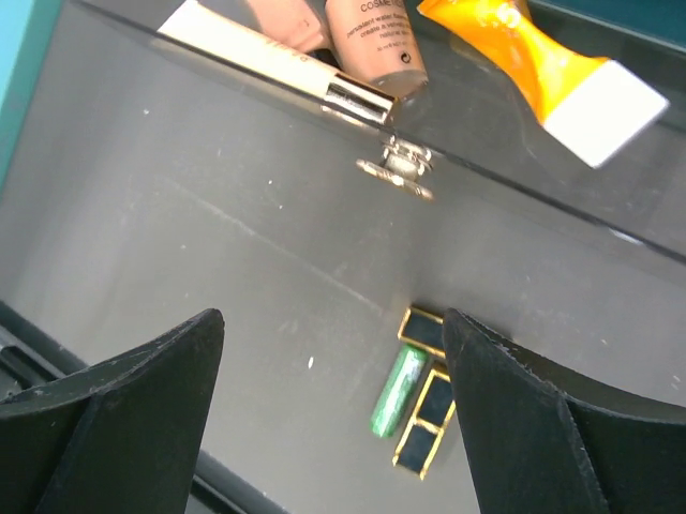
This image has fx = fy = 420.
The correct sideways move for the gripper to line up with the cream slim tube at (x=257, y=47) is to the left.
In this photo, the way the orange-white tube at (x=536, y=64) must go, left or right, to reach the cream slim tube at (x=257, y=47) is left.
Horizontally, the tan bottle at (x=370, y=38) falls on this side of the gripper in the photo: right
